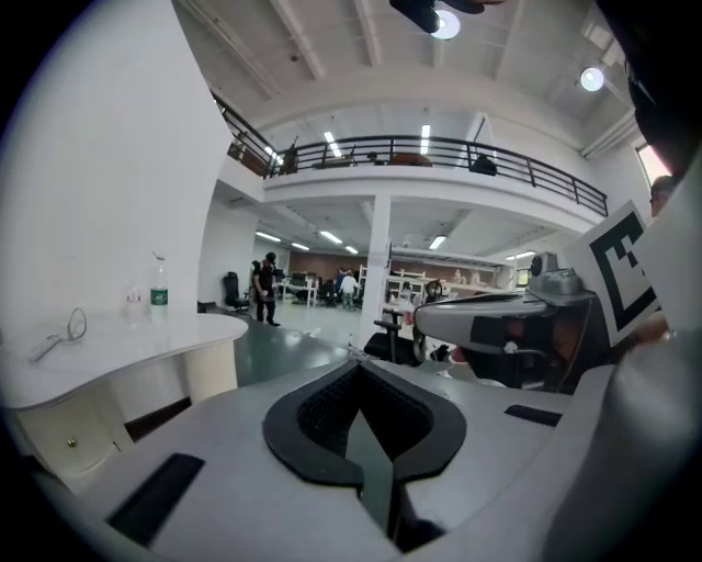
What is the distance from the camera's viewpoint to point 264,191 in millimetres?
2967

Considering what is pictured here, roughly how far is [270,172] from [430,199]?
128.74 inches

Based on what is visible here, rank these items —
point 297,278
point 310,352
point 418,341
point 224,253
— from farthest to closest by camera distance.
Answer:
point 297,278 → point 224,253 → point 310,352 → point 418,341

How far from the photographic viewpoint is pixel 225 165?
2.023m

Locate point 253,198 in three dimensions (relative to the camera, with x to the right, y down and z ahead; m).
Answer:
(-1.977, -1.629, 2.768)

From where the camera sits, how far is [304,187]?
271.5 centimetres

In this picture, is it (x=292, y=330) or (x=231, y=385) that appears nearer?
(x=231, y=385)

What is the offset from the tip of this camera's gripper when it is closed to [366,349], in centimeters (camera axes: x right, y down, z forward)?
(11.1, 61.9, 144.2)

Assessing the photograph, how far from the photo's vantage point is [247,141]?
2323 millimetres

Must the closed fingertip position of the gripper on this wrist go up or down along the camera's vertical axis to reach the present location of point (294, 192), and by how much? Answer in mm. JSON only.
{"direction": "up", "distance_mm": 1703}

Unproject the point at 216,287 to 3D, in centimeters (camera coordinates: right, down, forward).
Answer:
(-312.7, 13.6, 312.7)

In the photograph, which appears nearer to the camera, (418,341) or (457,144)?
(418,341)

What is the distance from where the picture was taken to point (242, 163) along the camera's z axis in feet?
7.981

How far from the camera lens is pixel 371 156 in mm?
2801

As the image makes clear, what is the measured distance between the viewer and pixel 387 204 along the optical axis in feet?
7.542

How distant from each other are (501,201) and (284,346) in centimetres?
371.6

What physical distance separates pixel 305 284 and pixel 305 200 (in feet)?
10.448

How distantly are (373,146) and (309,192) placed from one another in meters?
1.553

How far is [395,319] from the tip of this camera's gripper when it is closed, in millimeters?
1872

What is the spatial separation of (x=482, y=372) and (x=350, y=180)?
9.509 ft

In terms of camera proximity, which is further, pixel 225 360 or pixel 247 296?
pixel 247 296

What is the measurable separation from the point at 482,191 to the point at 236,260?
5.055 m

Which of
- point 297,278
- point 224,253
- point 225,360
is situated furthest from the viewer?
point 297,278

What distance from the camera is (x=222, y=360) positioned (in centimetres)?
64.7

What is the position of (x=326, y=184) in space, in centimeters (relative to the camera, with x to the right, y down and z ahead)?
(-48.5, -164.4, 258.4)

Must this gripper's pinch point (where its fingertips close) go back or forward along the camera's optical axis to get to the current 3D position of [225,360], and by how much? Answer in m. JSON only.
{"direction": "forward", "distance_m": 0.558}

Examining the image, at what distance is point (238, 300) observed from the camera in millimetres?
3391
